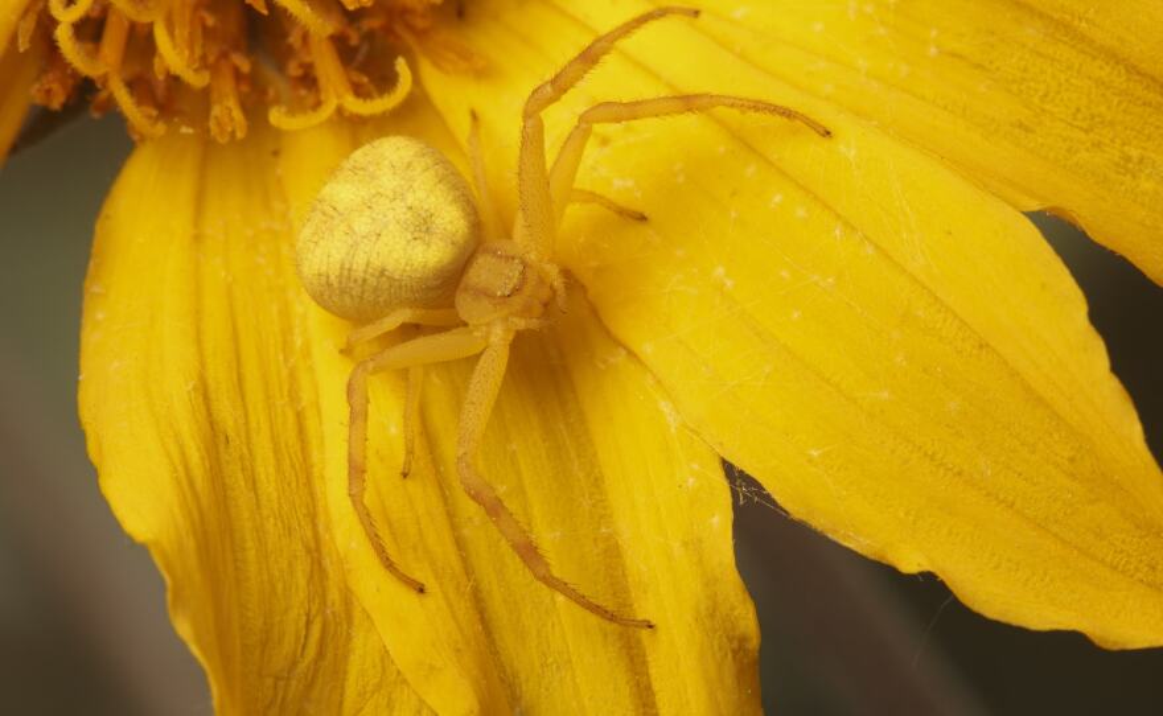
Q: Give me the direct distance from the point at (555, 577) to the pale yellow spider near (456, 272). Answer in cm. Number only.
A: 1.2
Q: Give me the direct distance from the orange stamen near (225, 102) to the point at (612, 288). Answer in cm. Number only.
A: 1.6
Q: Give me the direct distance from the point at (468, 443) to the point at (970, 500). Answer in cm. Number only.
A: 1.6
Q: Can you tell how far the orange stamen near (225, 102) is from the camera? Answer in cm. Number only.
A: 8.2
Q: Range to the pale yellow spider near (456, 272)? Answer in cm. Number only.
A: 7.9
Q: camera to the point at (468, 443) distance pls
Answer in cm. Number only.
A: 7.4
